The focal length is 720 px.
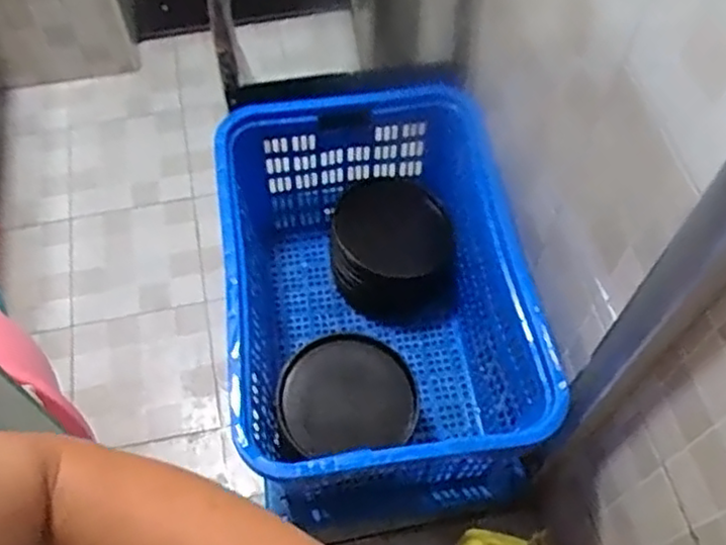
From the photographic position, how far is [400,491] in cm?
121.1

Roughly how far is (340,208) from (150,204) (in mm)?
492

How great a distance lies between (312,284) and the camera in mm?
1423

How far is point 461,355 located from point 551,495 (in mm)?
304

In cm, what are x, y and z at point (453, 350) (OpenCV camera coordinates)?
(16.5, 14.2, 132.4)

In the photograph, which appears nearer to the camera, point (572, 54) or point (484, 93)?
point (572, 54)

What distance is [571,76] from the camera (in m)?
1.03

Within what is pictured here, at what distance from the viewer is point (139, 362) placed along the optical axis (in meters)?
1.48

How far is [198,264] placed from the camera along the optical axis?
5.166 ft

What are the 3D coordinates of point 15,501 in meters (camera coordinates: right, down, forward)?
(-0.176, 0.116, 0.357)

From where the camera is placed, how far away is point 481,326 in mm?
1232

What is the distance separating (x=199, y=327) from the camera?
5.020 feet

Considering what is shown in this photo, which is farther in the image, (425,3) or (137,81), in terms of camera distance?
(137,81)

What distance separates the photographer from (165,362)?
1.48 m

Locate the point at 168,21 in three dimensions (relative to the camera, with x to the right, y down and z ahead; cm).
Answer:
(-51.1, -65.8, 187.0)

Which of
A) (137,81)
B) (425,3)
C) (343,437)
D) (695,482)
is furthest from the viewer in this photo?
(137,81)

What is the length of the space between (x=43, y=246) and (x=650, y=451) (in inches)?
49.57

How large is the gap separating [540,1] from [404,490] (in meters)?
0.80

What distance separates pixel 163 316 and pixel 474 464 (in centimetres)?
73.0

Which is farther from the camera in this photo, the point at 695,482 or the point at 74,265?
the point at 74,265

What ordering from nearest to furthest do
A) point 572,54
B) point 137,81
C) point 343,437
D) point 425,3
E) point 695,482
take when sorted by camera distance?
1. point 695,482
2. point 572,54
3. point 343,437
4. point 425,3
5. point 137,81

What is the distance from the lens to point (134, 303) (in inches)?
60.22

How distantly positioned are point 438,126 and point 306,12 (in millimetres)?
808
